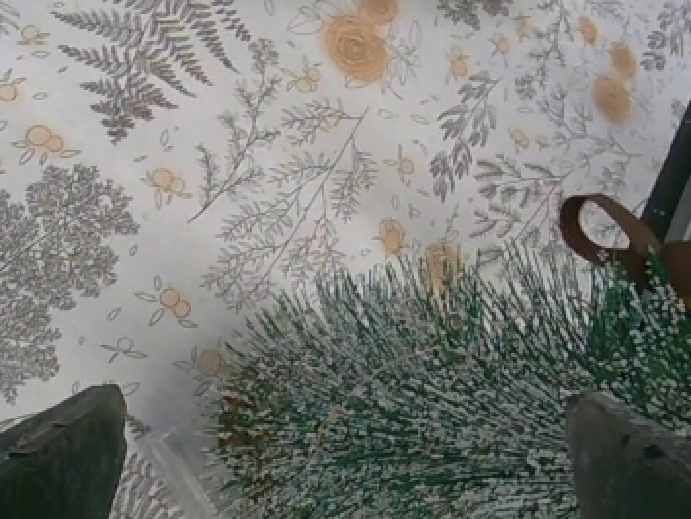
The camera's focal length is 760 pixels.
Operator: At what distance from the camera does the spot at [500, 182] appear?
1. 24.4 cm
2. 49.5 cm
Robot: 2. 49.5 cm
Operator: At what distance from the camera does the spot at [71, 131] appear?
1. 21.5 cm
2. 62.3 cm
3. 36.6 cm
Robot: 3. 36.6 cm
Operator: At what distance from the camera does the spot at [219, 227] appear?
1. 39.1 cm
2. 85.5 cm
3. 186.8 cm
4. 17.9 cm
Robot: 1. 39.1 cm
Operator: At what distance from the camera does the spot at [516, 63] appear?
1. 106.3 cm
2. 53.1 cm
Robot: 2. 53.1 cm
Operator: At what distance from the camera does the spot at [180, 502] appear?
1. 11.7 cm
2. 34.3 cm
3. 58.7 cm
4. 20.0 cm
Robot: 2. 34.3 cm
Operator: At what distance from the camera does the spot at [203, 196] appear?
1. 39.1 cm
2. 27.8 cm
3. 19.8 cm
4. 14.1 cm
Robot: 1. 39.1 cm
